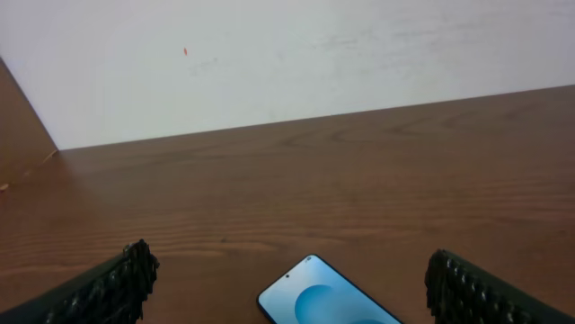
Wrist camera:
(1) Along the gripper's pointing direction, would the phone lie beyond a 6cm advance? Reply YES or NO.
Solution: YES.
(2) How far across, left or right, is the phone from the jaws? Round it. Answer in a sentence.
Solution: The horizontal offset in the image from the tool tip to the phone is 2cm to the right.
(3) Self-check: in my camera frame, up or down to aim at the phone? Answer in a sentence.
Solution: To line up on the phone, the camera view shows the gripper should go down.
